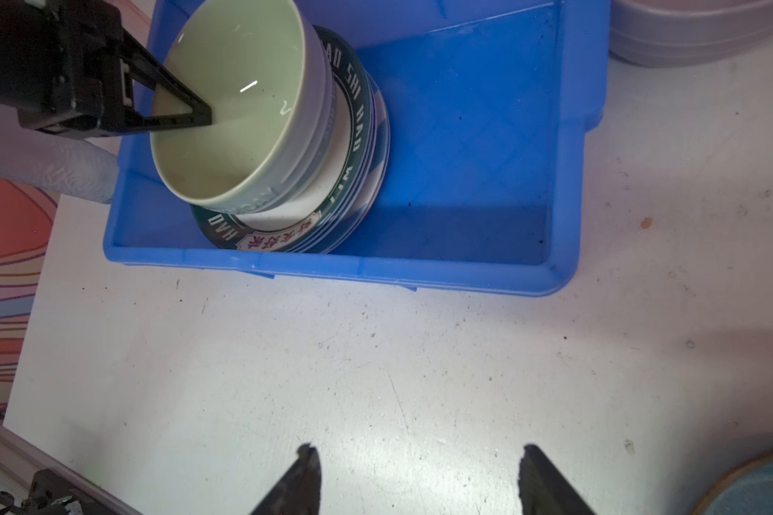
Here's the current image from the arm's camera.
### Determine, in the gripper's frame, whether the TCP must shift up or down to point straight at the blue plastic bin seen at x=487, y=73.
Move up.

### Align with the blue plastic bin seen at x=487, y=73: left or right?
Right, no doubt.

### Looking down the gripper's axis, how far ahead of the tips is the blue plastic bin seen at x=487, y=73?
Close to 24.8 cm.

